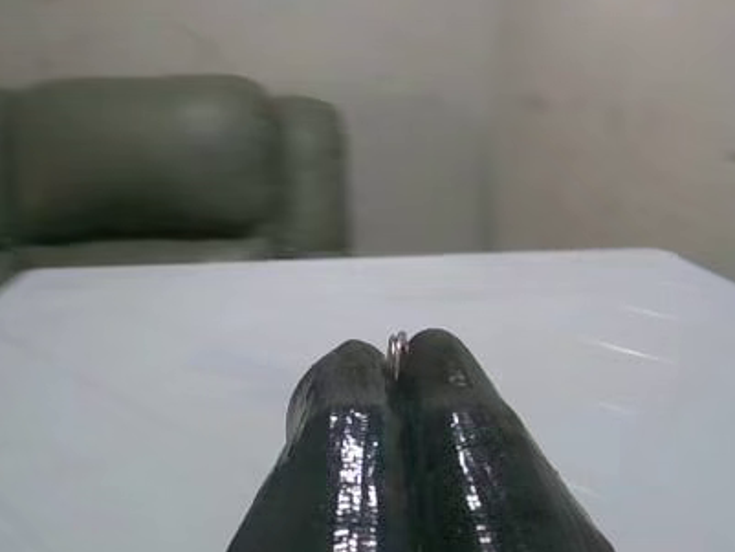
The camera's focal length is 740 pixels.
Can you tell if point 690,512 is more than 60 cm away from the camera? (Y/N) N
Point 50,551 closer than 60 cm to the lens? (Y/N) Y
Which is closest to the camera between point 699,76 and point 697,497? point 697,497
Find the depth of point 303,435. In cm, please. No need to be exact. 7
